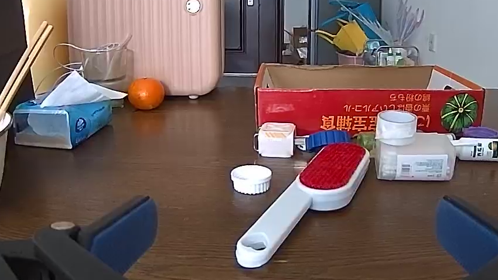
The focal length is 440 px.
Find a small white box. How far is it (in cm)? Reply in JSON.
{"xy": [274, 139], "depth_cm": 52.4}
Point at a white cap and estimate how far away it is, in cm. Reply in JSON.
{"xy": [251, 178], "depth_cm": 43.0}
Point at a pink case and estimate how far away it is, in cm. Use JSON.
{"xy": [149, 28], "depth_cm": 76.9}
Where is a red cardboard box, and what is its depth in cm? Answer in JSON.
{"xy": [368, 96], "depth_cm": 58.3}
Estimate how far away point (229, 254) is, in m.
0.320
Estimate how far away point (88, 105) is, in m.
0.574
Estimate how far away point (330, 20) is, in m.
3.207
